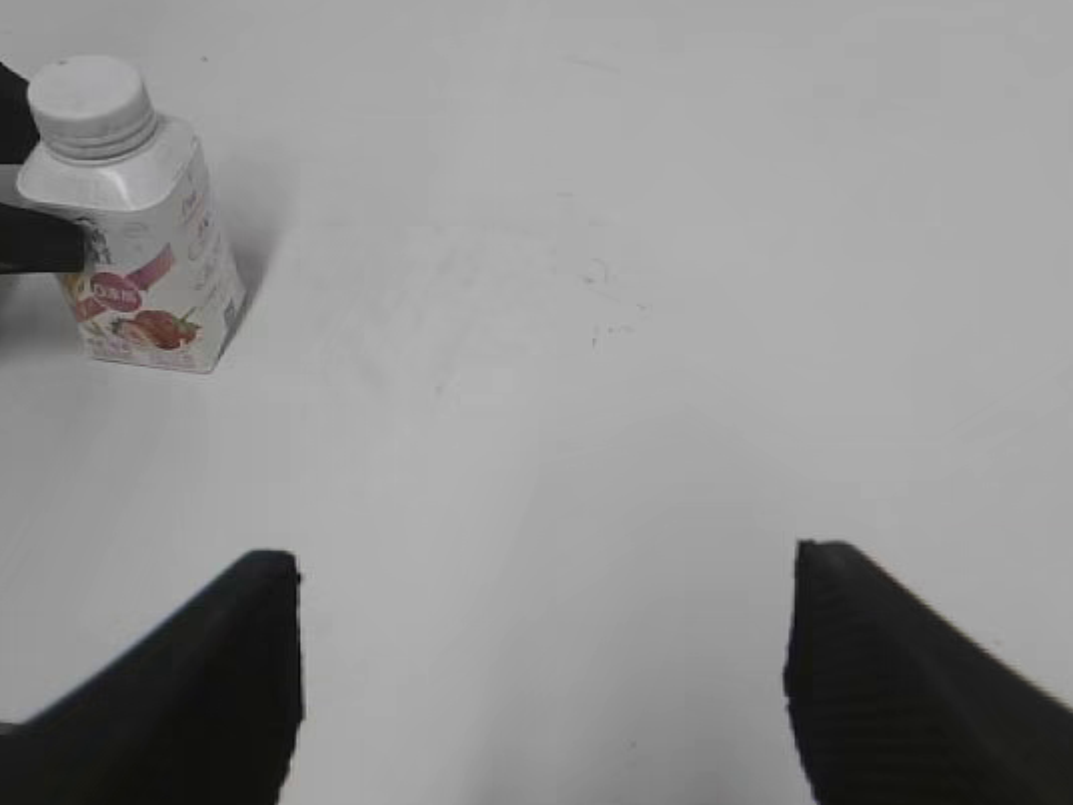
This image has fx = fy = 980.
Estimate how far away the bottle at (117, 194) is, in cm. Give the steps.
Physical size ≈ 13.0 cm
Endpoints: (76, 58), (171, 370)
Apparent size = √((171 - 76)² + (370 - 58)²) = 326 px
Depth = focal length × physical size / apparent size = 980 × 13.0 / 326 = 39.1 cm
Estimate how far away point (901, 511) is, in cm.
40.9
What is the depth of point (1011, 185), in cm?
53.7
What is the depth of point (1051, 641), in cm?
37.8
